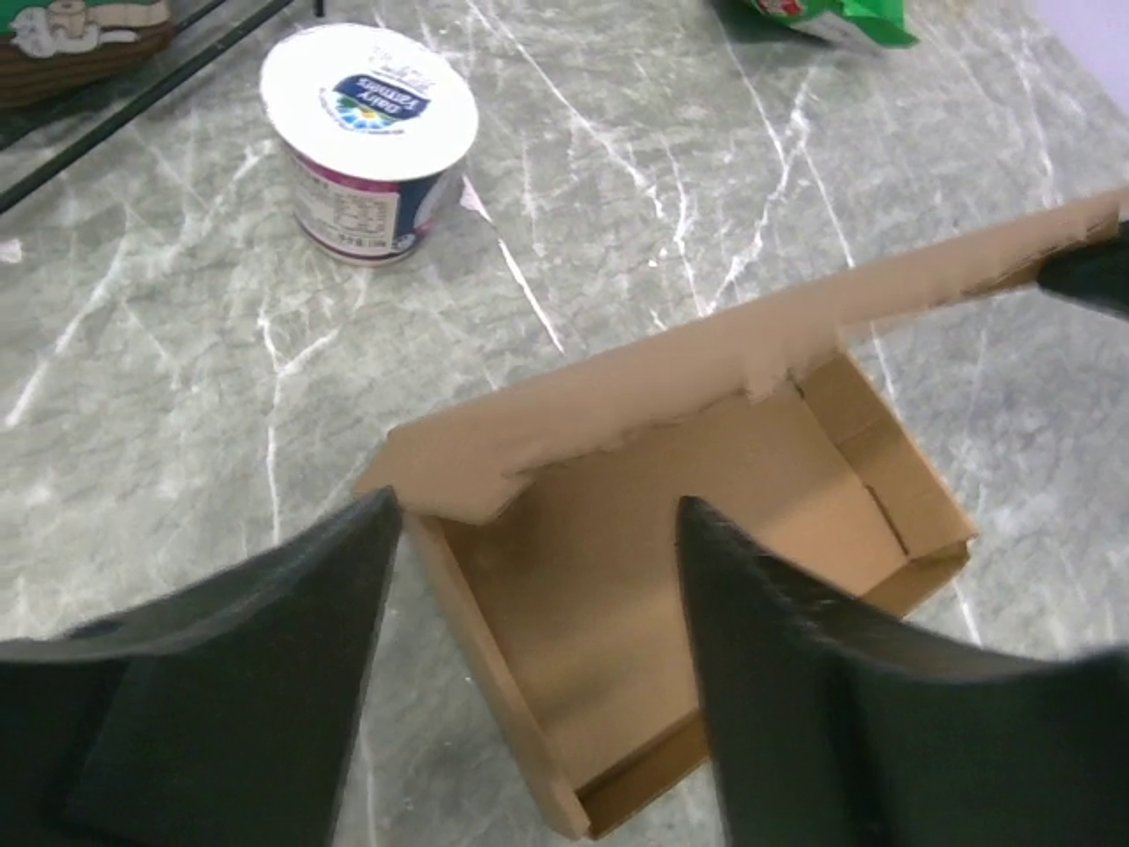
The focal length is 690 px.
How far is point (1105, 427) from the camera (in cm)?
39.1
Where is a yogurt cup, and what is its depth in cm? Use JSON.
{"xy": [374, 119], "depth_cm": 23.8}
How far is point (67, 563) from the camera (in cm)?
20.9
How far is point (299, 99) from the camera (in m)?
0.230
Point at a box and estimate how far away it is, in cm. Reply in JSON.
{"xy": [551, 577], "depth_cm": 25.1}
